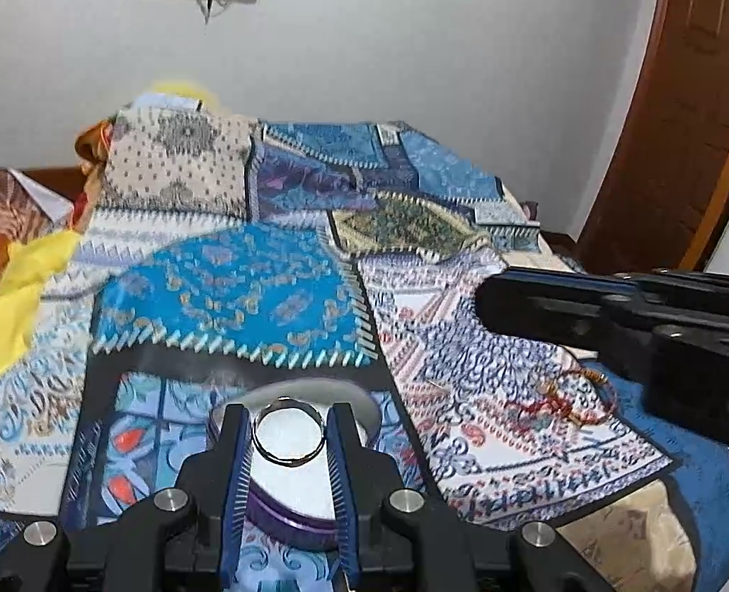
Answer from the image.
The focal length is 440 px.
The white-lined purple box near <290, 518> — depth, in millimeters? 189 millimeters or so.
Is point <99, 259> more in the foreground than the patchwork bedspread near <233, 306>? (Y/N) N
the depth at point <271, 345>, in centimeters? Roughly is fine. Estimated at 32 centimeters.
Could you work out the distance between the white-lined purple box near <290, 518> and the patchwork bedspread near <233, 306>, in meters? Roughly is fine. Roughly 0.19 meters in a straight line.
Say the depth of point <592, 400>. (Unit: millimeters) Around 298 millimeters.
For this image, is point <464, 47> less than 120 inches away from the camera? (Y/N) Y
